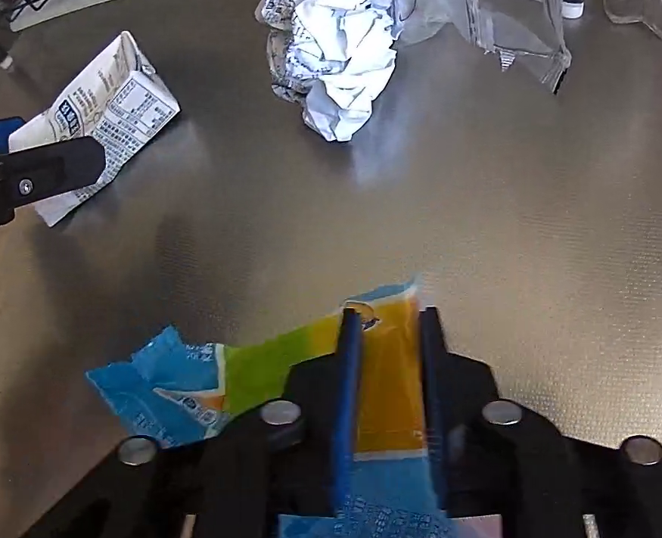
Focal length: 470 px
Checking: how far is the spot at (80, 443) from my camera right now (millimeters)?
152 millimeters
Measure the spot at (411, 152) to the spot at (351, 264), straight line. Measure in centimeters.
4.4 centimeters
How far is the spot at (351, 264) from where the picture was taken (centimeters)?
14.5 centimeters
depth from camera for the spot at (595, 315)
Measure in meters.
0.117 meters
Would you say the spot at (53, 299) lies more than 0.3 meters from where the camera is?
No
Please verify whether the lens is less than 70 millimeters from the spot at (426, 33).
No
